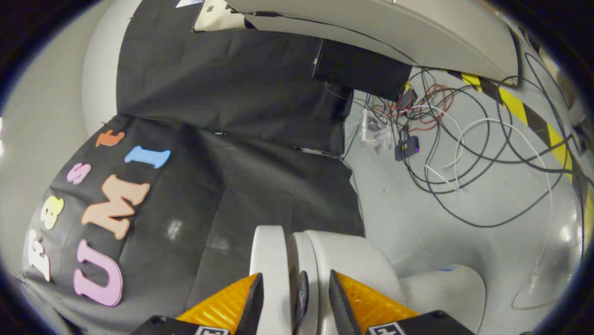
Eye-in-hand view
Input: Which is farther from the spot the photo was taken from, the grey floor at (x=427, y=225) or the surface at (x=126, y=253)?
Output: the surface at (x=126, y=253)
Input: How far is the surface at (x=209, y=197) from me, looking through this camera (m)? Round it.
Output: 0.92m
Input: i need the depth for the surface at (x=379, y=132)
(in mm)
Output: 879mm
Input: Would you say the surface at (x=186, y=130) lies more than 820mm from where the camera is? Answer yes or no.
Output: yes
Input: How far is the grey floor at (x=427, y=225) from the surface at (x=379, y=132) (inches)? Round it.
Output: 21in
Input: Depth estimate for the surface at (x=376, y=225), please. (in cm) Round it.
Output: 79cm
